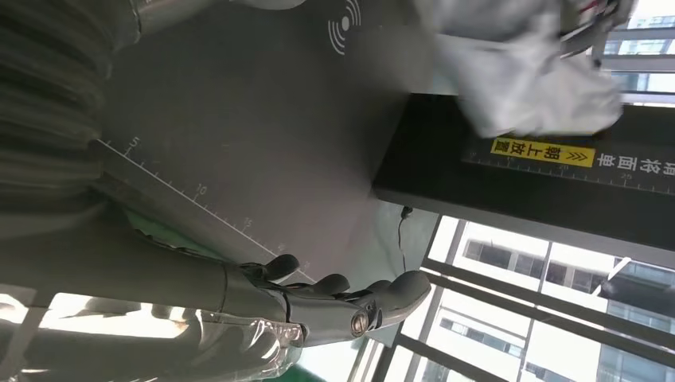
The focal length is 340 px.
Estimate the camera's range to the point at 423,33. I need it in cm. Maybe 43.4 cm.
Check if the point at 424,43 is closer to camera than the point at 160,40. No
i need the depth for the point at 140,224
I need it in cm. It's about 19.1 cm away.
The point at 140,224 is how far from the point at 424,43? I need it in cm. Close to 39.7 cm.
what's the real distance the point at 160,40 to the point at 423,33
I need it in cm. The distance is about 35.3 cm.
